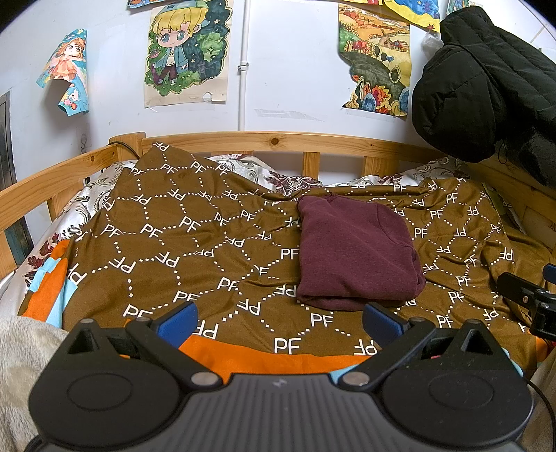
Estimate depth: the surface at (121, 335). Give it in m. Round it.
roughly 0.08 m
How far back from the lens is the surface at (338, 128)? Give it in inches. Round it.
roughly 29 in
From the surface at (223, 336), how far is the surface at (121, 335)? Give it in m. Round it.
roughly 0.23 m
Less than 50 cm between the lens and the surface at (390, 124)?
no
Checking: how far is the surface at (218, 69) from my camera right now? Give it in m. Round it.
roughly 0.61 m
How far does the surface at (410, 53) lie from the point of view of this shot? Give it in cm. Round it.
roughly 61 cm
